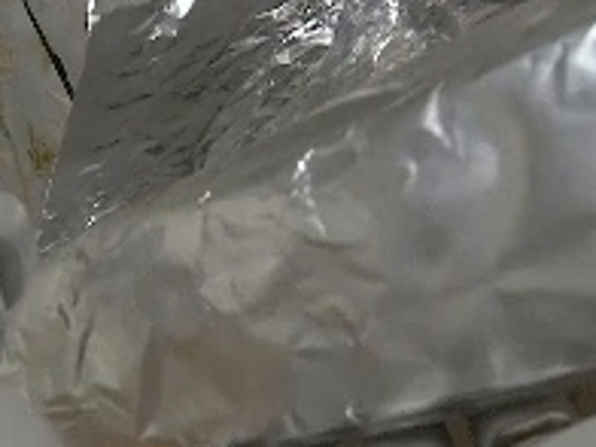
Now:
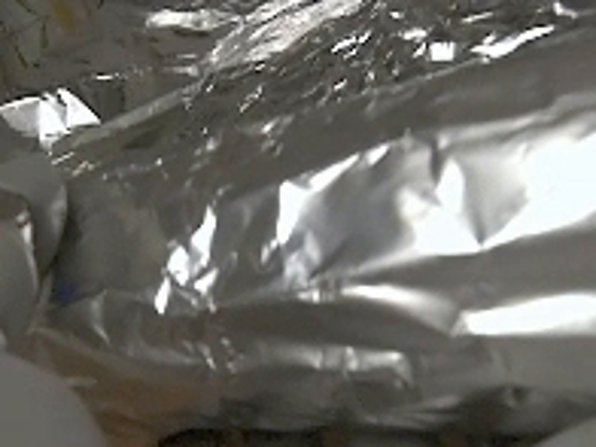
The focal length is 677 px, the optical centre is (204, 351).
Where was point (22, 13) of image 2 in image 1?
out of view
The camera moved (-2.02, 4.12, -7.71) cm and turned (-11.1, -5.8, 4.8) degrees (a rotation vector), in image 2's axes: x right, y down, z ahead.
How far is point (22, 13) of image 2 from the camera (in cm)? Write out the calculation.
In image 1: out of view, so can't triangulate
Estimated depth ≈ 70.8 cm
